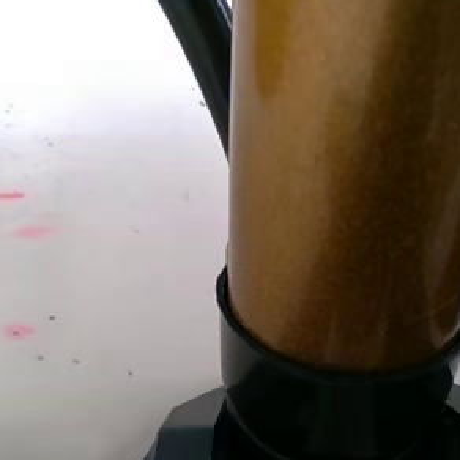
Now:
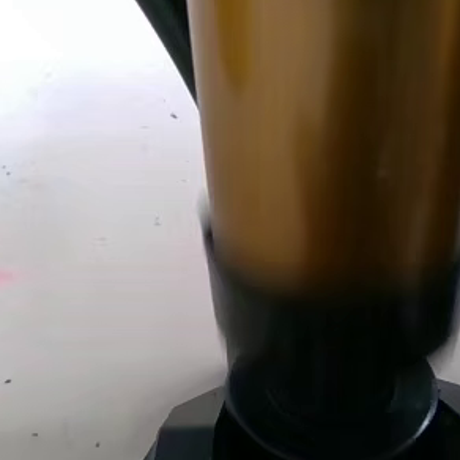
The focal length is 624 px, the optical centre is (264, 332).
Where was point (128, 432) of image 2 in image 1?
[155, 360]
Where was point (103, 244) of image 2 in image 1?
[134, 209]
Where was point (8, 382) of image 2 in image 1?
[52, 315]
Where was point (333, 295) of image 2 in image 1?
moved
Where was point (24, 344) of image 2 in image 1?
[65, 286]
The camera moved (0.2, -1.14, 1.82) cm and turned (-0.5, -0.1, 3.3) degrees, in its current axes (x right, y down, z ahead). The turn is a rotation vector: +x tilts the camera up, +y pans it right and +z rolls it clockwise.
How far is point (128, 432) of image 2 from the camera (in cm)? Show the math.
Match in image 1: (155, 360)
Lens distortion: small
Corrected for the turn = (155, 360) rotated by (0.5, 0.1, -3.3) degrees = (158, 361)
Shift in y = 361 − 432 = -71 px
Pixels from centre = 361 − 332 = 29 px
Depth = (focal length × move down − pixels from centre × move ahead) ÷ shift = (624 × (-1.14) − 29 × 1.82) ÷ (-71) = (-711.36 − 52.78) ÷ (-71) = -764.14 ÷ (-71) = 10.8 cm
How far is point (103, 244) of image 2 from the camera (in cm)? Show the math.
Match in image 1: (134, 209)
Lens distortion: small
Corrected for the turn = (134, 209) rotated by (0.5, 0.1, -3.3) degrees = (128, 211)
Shift in y = 211 − 244 = -33 px
Pixels from centre = 211 − 332 = -121 px
Depth = (focal length × move down − pixels from centre × move ahead) ÷ shift = (624 × (-1.14) − (-121) × 1.82) ÷ (-33) = (-711.36 − (-220.22)) ÷ (-33) = -491.14 ÷ (-33) = 14.9 cm
